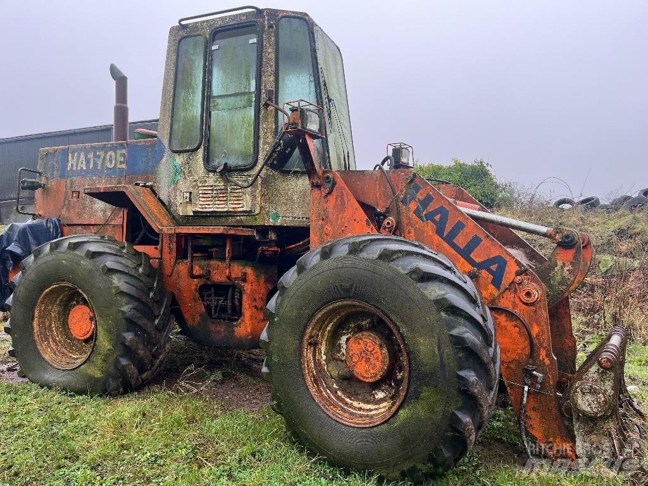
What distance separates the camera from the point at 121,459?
316cm

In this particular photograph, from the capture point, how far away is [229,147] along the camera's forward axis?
4539 mm

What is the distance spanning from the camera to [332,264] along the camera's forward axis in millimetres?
3094

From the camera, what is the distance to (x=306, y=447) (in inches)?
122

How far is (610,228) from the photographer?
36.4 feet

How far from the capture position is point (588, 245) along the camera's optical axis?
135 inches

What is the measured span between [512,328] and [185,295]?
2811 mm

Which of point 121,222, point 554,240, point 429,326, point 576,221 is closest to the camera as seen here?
point 429,326

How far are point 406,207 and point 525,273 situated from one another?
0.93 meters

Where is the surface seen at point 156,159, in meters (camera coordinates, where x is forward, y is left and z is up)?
(4.95, 1.59, 0.80)

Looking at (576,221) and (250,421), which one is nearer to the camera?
(250,421)

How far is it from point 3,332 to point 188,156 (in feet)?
13.3

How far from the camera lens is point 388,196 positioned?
3.83 meters

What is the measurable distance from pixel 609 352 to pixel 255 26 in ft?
12.2

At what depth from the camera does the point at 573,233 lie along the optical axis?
3.41 m

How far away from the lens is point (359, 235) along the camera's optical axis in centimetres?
327

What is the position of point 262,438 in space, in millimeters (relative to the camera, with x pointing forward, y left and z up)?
(3400, 403, -1275)

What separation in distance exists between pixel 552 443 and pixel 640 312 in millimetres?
5269

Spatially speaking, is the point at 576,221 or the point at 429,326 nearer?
the point at 429,326

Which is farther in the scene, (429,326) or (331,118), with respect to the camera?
(331,118)

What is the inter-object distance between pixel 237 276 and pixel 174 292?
0.66 meters

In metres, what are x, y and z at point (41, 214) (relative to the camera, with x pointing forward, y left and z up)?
(5.93, 3.22, 0.33)

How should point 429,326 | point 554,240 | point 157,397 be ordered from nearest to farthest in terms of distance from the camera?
1. point 429,326
2. point 554,240
3. point 157,397
